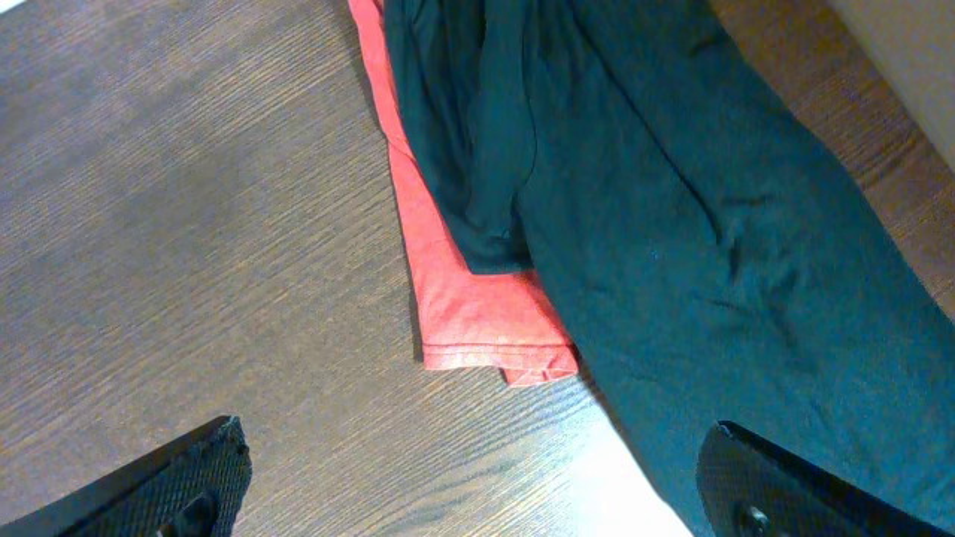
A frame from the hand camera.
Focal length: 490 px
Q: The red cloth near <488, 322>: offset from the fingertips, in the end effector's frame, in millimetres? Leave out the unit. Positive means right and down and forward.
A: 8, 85, 186
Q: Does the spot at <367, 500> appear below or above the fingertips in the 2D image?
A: Below
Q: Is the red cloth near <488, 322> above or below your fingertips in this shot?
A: Above
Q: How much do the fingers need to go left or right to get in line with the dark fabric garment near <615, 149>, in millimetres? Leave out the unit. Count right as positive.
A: 84
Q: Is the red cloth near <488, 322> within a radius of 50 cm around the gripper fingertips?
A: Yes
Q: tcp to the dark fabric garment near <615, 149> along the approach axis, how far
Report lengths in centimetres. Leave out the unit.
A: 22.1
